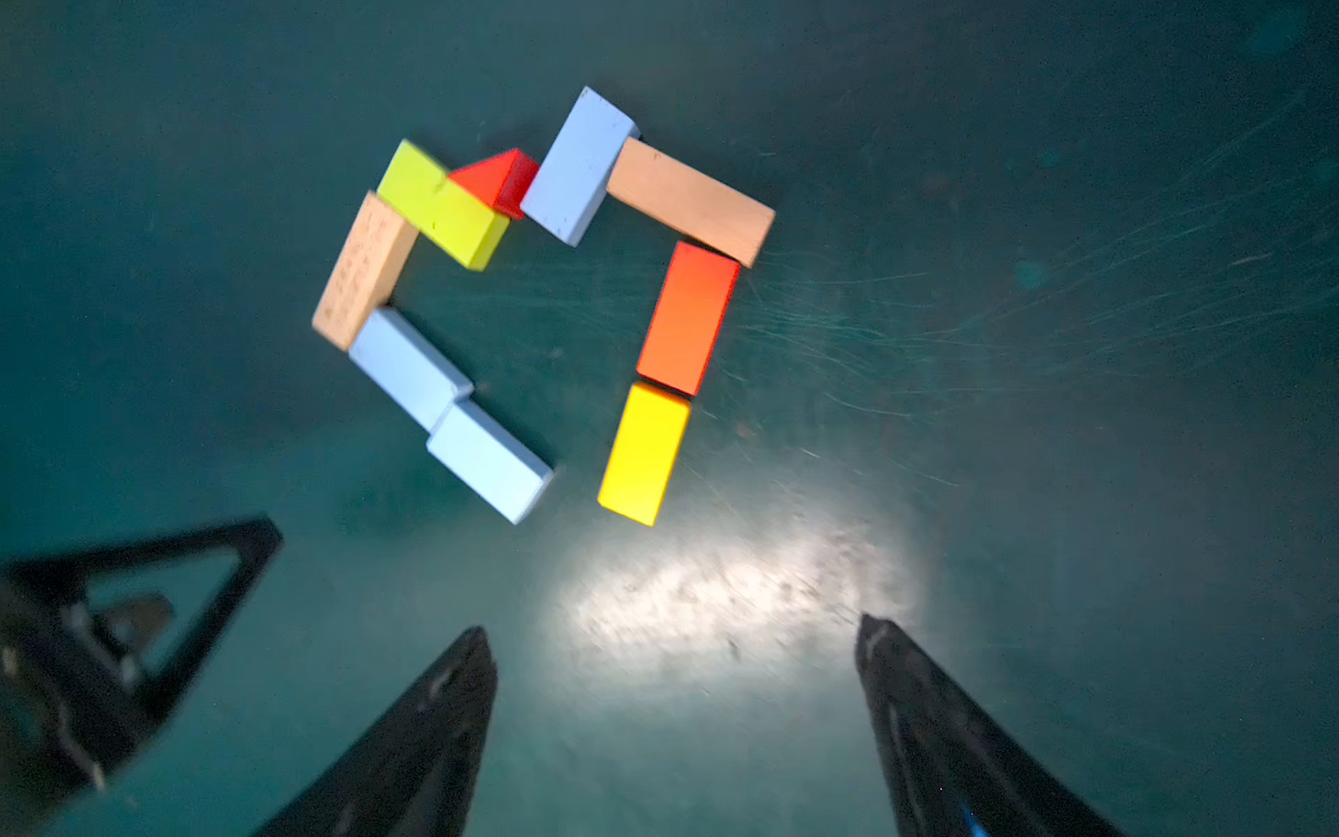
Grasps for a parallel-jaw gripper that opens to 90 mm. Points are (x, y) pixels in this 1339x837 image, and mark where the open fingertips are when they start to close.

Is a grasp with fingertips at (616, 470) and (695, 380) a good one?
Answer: No

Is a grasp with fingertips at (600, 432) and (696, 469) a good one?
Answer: Yes

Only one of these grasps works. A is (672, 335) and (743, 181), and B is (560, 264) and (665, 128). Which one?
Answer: B

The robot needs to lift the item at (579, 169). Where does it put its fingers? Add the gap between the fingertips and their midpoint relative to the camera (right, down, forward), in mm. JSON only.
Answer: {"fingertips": [[643, 246], [698, 149]], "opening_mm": 48, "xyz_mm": [3, -93, 222]}

